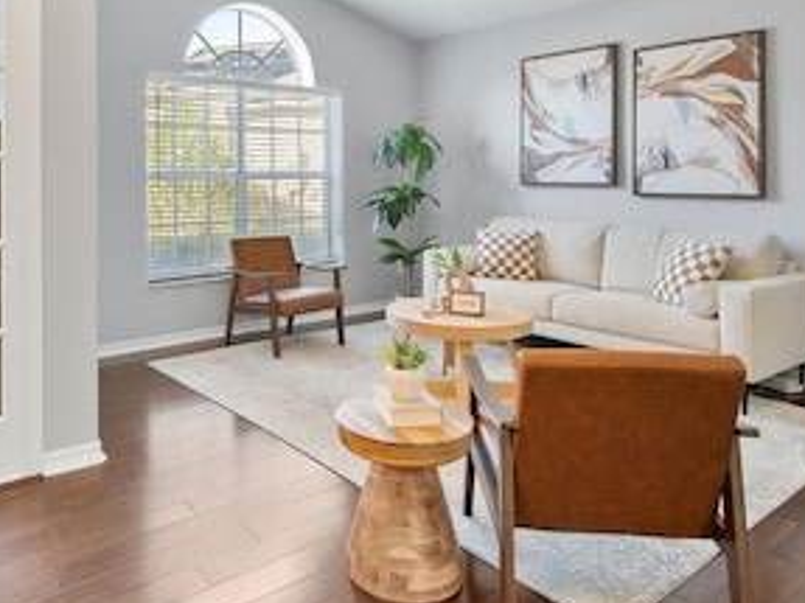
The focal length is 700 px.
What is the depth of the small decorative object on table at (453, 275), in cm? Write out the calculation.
Endpoints: (450, 246), (450, 312)
True size ≈ 33.7 cm
Size in pixels = 312 - 246 = 66 px
Depth = focal length × true size / size in pixels = 700 × 33.7 / 66 = 357.4 cm
